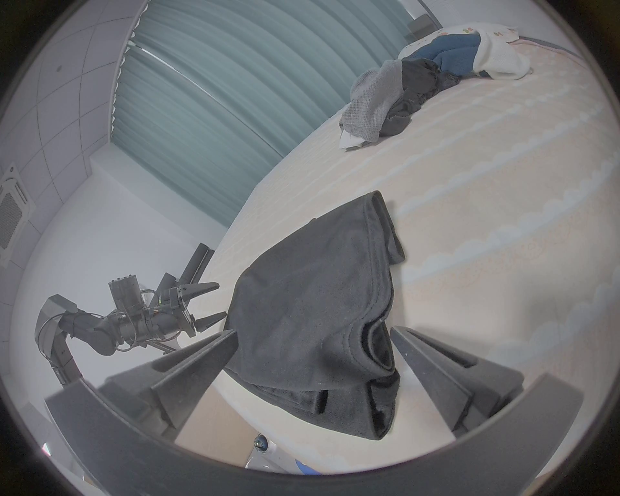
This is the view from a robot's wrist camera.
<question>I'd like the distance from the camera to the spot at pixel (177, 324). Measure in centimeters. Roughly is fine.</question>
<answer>23 cm</answer>
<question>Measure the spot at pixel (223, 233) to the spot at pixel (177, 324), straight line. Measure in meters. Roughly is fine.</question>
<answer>2.63 m</answer>
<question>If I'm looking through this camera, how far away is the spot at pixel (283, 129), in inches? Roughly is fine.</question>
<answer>53 in</answer>
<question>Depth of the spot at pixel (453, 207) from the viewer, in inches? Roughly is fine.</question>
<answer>5 in</answer>
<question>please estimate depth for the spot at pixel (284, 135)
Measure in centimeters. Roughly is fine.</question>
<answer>141 cm</answer>
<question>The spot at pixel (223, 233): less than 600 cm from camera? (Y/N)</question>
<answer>Y</answer>
